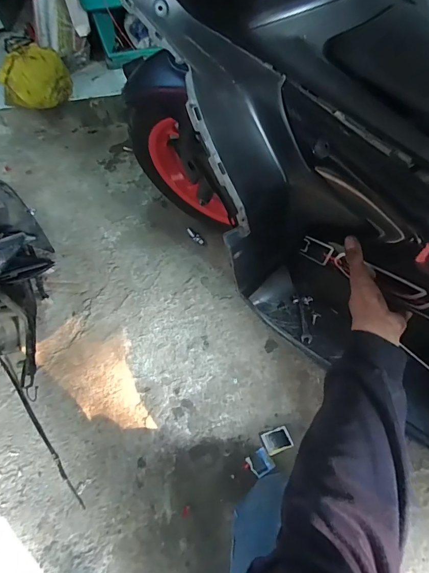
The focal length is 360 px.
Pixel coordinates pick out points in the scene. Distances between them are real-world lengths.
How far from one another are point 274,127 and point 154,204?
850mm

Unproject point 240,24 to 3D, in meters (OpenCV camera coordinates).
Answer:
(0.031, -0.316, 0.437)

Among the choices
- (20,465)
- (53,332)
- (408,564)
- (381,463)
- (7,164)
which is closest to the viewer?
(381,463)

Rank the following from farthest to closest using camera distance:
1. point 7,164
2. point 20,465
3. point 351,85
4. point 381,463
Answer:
point 7,164, point 20,465, point 351,85, point 381,463

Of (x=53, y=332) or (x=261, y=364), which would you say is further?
(x=53, y=332)

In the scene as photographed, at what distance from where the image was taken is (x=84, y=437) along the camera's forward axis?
843mm

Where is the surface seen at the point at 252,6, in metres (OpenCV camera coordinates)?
(0.045, -0.330, 0.426)

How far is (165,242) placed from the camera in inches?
45.06

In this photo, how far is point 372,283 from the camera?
45.9 centimetres

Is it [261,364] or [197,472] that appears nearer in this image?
[197,472]

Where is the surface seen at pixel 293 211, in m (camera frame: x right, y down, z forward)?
(0.116, -0.111, 0.537)

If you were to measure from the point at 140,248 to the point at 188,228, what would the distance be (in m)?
0.164

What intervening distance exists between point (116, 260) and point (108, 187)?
339 millimetres

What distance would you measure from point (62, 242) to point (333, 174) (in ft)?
3.241

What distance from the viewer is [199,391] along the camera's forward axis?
880mm

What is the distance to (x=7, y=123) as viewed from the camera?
61.86 inches

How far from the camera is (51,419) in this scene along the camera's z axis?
2.860 ft

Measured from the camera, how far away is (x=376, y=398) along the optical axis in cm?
36.3

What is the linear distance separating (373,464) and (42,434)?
2.551ft

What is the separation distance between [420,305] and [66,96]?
1564 mm

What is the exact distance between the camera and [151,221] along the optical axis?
120.1 cm

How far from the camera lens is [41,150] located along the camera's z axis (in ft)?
4.802

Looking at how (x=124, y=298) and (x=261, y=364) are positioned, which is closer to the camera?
(x=261, y=364)
